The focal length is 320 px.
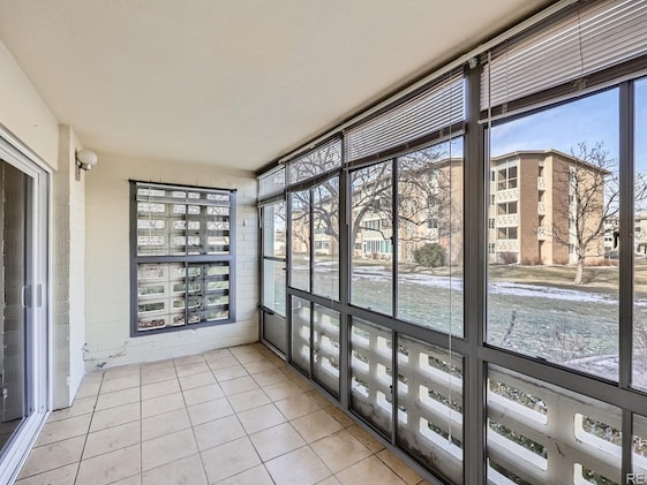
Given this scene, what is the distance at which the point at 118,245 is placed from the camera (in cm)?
388

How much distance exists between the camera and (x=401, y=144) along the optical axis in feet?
7.11

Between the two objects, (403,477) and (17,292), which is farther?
(17,292)

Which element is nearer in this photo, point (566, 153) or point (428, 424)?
point (566, 153)

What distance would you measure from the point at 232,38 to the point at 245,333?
387 centimetres

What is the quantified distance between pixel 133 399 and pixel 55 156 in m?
2.30

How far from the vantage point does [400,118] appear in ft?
7.19

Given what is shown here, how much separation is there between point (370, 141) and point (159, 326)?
3477 mm

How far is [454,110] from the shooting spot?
181 centimetres

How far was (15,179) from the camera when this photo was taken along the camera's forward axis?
2318 mm

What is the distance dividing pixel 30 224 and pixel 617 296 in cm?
377

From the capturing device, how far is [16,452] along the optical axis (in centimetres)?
222

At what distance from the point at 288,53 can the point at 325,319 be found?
227 centimetres

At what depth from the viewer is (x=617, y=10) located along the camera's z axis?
3.88 ft

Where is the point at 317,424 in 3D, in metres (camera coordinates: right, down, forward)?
(-0.04, 1.48, 2.61)

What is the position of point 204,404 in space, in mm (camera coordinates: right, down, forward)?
(-1078, 1483, 2952)

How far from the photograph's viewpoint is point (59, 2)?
141 cm

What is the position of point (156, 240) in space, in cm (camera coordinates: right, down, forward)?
(-210, -3, 410)

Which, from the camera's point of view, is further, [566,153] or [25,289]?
[25,289]

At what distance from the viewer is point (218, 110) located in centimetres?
252

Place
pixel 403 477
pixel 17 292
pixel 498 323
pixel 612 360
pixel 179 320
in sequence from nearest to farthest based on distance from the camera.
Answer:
1. pixel 612 360
2. pixel 498 323
3. pixel 403 477
4. pixel 17 292
5. pixel 179 320

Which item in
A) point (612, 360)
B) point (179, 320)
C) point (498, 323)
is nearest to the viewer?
point (612, 360)

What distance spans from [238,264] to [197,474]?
9.22 ft
